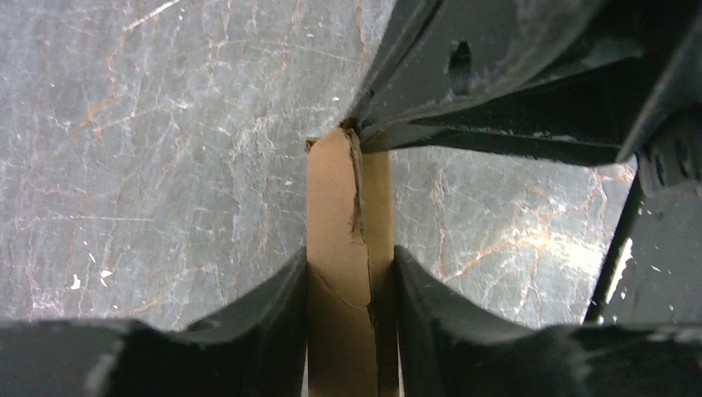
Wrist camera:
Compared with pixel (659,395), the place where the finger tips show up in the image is higher.
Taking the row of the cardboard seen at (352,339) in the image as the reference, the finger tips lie above it.
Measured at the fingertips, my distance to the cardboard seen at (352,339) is 46 mm.
